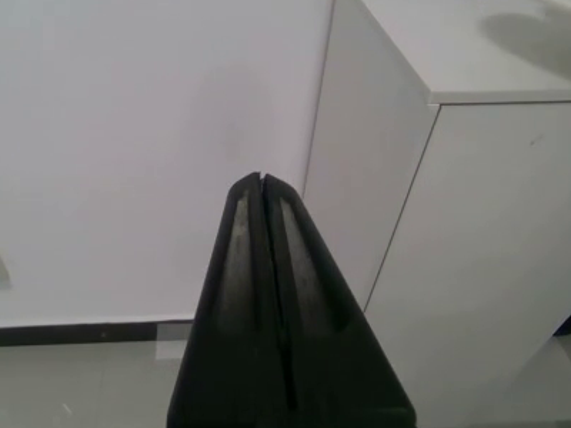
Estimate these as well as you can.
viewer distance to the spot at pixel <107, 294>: 0.938 m
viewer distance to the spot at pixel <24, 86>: 0.597 m
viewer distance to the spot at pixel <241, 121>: 0.691 m
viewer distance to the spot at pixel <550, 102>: 0.367 m
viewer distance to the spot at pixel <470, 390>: 0.750 m
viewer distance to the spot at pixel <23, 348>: 1.003 m
